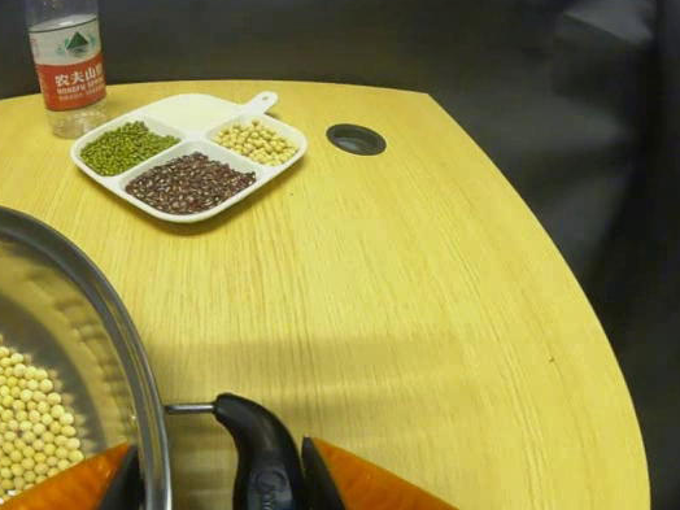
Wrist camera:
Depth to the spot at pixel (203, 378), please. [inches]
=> 7.2 in
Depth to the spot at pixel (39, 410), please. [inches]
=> 5.6 in
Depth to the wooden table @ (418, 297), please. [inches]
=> 9.8 in
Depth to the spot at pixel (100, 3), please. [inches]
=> 12.6 in
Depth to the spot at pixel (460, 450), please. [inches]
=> 7.2 in
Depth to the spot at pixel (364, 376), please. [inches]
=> 8.0 in
